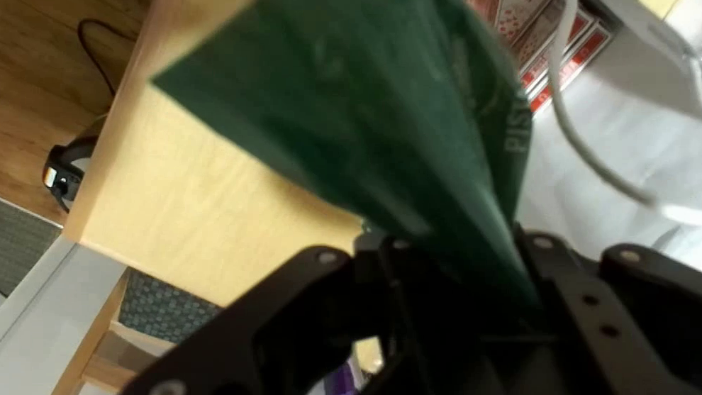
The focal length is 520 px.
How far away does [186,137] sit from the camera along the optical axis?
0.539 m

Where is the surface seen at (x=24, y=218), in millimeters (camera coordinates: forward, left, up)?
(1625, 1013, -65)

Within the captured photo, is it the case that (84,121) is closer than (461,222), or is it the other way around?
(461,222)

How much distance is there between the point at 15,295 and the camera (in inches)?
48.87

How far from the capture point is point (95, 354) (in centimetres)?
116.0

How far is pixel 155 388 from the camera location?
8.4cm

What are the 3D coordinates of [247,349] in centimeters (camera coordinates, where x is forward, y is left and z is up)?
(9.2, 1.8, -2.7)

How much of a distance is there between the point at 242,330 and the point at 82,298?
4.521ft

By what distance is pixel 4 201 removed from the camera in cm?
159.5

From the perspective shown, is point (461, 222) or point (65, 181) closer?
point (461, 222)

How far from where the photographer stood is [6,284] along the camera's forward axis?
178.7 centimetres

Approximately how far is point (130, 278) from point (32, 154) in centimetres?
66.0

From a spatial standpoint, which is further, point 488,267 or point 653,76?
point 653,76

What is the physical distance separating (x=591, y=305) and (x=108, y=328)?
128.3 cm

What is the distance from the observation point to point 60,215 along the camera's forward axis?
5.289ft

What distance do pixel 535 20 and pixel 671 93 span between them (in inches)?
6.51

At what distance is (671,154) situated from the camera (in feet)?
0.953
